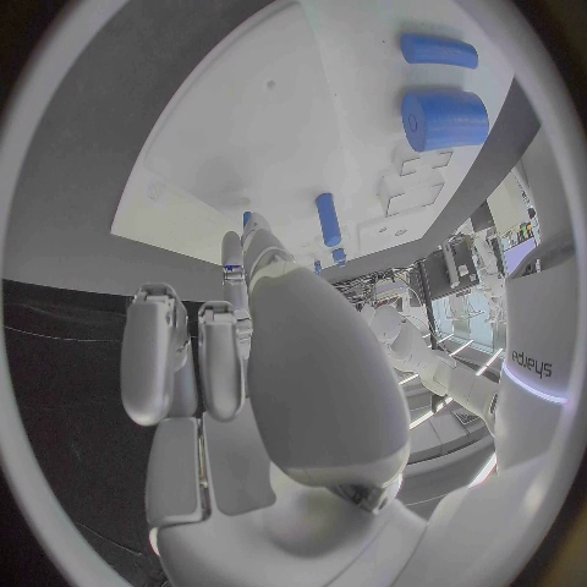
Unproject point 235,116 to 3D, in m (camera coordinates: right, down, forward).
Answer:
(-0.031, -0.081, 0.071)

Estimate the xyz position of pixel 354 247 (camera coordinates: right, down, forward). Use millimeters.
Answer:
(126, -70, 301)

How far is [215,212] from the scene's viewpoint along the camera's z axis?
15.2 centimetres

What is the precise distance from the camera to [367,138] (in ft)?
0.314

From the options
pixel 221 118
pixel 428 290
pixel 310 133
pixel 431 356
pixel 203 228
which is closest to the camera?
pixel 221 118

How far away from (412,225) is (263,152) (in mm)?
279

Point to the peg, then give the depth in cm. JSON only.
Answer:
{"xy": [328, 219], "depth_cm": 13.6}

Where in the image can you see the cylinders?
(444, 119)

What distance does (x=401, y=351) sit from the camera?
14.30 inches

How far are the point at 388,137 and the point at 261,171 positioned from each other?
104 millimetres

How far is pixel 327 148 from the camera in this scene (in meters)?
0.103

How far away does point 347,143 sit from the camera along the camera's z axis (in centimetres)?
10.0

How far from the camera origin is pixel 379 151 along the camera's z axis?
0.348 feet

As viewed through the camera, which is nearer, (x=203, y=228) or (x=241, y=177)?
(x=241, y=177)

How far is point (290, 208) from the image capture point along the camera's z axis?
0.167 metres

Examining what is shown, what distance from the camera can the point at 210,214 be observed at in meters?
0.151

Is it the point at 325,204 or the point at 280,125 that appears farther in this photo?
the point at 325,204

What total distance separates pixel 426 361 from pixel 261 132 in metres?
0.550

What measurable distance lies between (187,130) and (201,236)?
0.126 metres
